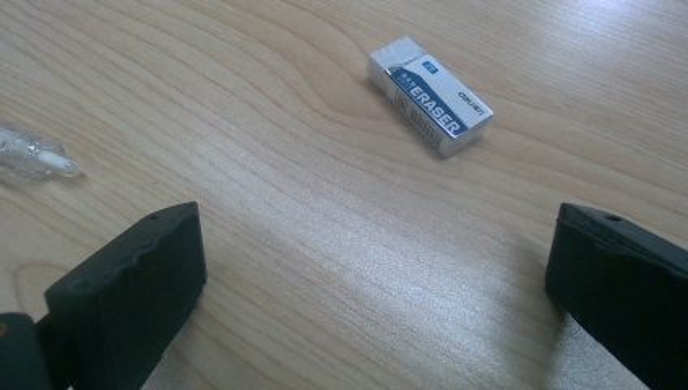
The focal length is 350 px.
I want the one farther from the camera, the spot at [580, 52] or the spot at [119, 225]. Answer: the spot at [580, 52]
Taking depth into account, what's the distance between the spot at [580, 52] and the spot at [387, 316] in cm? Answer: 12.6 centimeters
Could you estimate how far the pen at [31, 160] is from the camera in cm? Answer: 10.7 centimeters
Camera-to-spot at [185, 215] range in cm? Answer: 7.7 centimeters
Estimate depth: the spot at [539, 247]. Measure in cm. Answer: 10.1 centimeters
